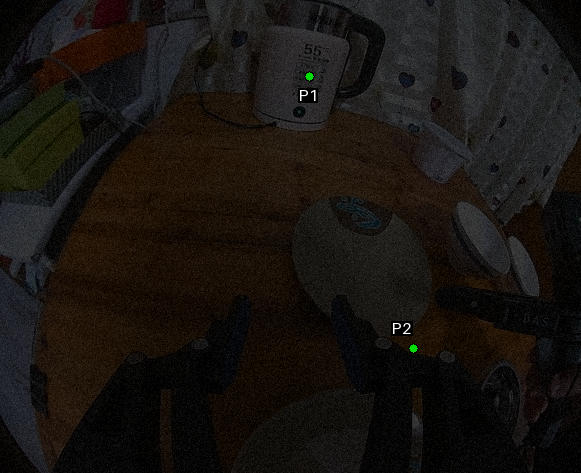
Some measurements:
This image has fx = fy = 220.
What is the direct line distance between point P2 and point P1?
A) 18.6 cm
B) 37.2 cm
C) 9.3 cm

B

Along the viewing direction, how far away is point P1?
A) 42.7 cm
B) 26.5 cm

B

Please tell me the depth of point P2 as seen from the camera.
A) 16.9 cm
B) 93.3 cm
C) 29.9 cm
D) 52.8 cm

A

